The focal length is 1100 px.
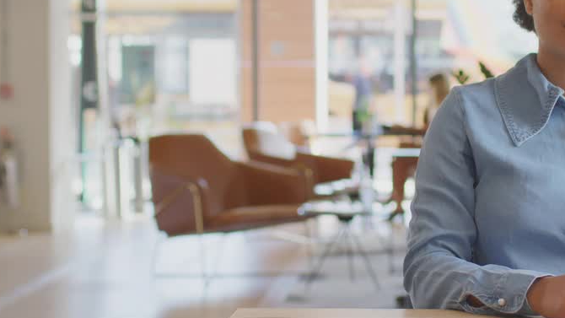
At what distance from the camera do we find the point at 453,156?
5.88ft

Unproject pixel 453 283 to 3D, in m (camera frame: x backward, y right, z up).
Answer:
(-1.67, 0.26, -0.19)

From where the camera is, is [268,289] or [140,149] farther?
[140,149]

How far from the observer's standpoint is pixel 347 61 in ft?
43.1

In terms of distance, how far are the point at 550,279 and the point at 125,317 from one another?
4.63 meters

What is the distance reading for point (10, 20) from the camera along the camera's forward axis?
32.7 feet

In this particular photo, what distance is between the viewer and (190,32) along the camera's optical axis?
517 inches

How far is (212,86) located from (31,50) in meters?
3.38

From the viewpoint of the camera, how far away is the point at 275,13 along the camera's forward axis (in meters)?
13.0

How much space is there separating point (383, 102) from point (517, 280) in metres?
11.5

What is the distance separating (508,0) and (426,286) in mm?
11447

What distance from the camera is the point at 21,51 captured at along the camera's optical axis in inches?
393

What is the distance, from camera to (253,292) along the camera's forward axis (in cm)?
676

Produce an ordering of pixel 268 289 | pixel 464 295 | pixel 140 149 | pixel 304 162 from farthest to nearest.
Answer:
pixel 140 149, pixel 304 162, pixel 268 289, pixel 464 295

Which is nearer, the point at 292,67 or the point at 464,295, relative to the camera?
the point at 464,295

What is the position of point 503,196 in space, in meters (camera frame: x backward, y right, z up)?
(-1.74, 0.35, -0.06)

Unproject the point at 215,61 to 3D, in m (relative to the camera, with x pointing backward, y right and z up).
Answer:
(-13.07, -0.79, 1.16)

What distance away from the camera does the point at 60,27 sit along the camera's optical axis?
10139 millimetres

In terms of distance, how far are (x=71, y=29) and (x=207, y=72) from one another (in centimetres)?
280

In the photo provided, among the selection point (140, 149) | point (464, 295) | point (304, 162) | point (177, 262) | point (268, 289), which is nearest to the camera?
point (464, 295)

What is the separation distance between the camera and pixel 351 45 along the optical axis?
13.1 m

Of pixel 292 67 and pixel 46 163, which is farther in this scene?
pixel 292 67

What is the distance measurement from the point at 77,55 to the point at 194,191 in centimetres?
581
